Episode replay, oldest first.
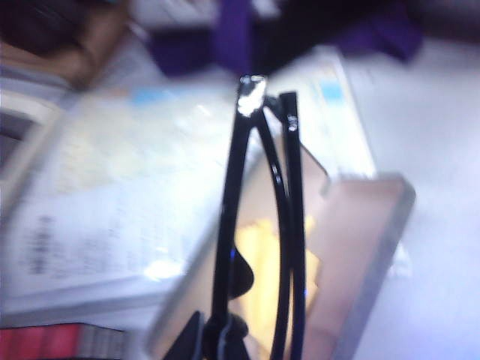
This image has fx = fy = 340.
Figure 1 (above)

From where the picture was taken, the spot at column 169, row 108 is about 319 millimetres away.
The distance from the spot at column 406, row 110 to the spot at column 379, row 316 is 175 millimetres.
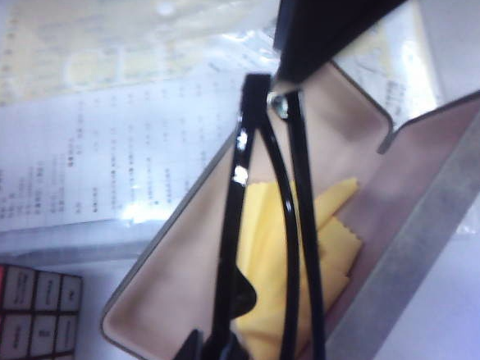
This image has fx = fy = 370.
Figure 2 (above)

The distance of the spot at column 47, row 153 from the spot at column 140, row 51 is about 83 millimetres.
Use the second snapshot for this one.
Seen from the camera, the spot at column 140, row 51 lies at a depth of 236 millimetres.
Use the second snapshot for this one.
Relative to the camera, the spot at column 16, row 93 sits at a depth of 240 millimetres.
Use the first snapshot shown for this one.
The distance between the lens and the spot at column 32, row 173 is 305 millimetres.
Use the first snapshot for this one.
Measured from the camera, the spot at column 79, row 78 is 354 millimetres away.
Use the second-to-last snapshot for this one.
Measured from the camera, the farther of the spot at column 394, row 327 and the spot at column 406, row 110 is the spot at column 406, row 110.
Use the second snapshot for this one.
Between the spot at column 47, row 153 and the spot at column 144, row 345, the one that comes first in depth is the spot at column 144, row 345.
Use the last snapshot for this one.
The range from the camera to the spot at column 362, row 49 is 220 millimetres.
